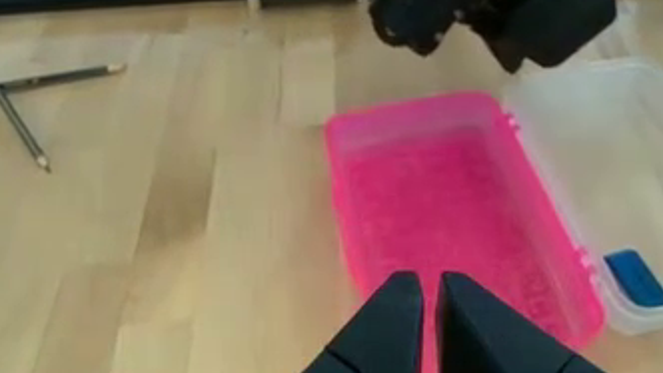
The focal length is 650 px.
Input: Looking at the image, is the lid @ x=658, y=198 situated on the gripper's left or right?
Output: Right.
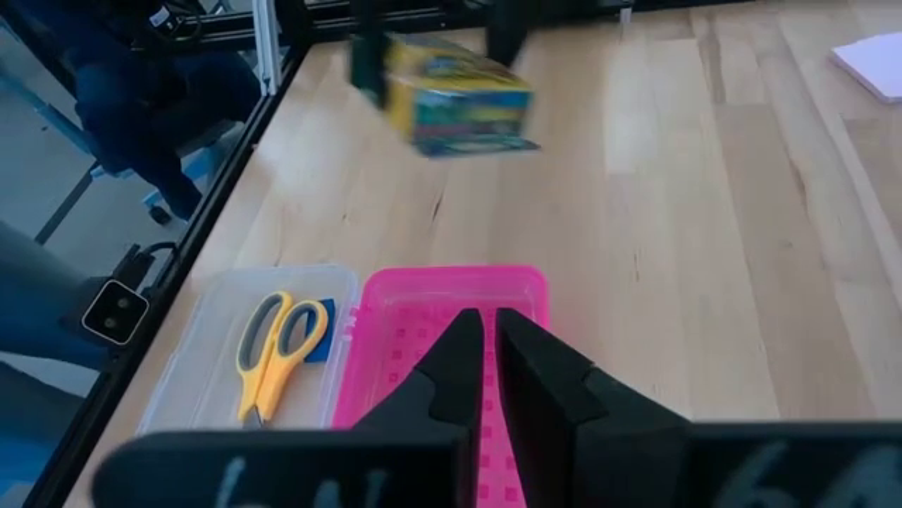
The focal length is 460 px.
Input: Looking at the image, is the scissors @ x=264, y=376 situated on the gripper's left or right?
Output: Left.
